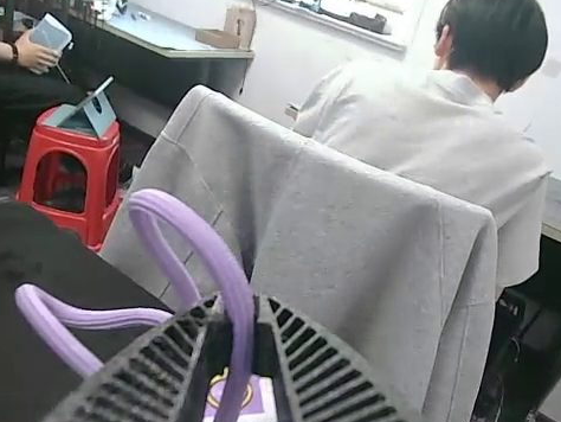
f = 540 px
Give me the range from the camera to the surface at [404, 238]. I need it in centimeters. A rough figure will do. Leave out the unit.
76
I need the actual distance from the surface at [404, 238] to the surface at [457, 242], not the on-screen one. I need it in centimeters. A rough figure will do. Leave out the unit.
7
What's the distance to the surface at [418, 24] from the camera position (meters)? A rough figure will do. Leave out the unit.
2.08
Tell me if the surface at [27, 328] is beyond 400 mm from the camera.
yes
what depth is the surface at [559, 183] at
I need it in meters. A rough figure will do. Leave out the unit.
1.89
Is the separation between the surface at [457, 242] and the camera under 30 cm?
no
